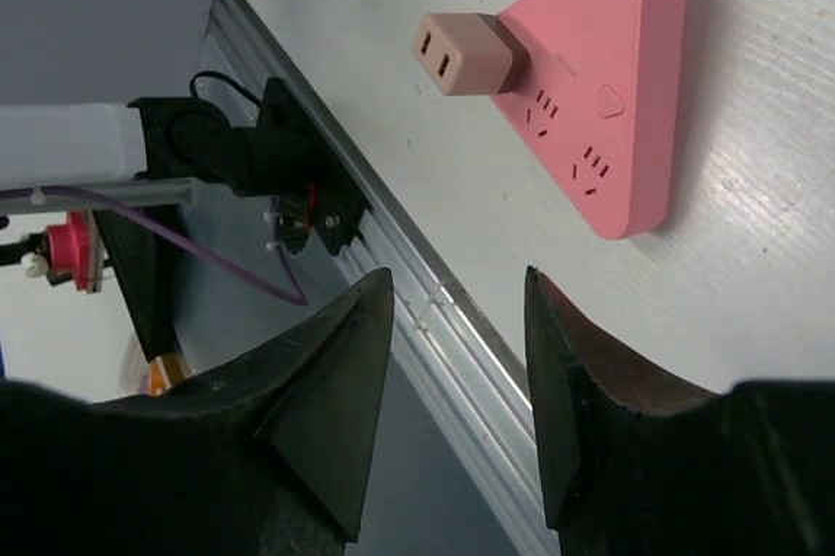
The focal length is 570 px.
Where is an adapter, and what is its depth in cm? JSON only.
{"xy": [592, 99], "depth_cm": 26.5}
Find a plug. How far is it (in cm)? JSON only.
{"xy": [470, 56], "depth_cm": 27.1}
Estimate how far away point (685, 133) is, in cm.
27.3
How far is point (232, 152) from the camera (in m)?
0.462
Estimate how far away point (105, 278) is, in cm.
143.2
